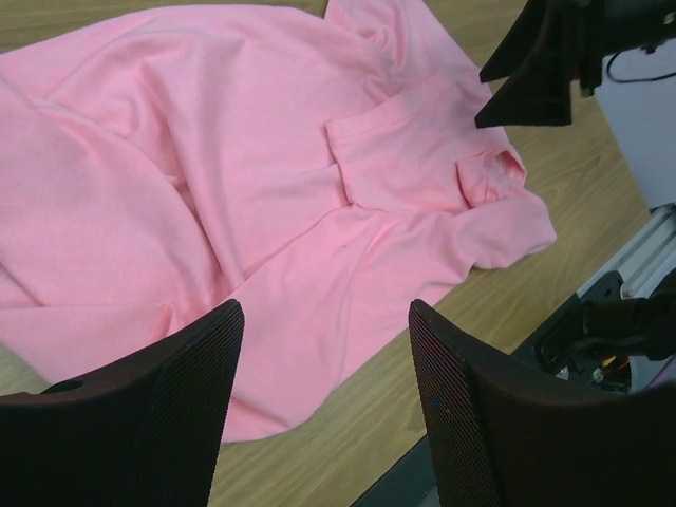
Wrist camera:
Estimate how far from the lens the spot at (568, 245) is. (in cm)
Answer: 51.1 cm.
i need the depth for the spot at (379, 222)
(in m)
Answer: 0.377 m.
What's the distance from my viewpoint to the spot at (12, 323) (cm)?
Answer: 23.5 cm.
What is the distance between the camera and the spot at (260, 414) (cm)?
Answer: 29.1 cm.
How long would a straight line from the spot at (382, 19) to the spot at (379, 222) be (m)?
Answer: 0.227 m.
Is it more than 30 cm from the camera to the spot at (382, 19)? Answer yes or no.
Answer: Yes.
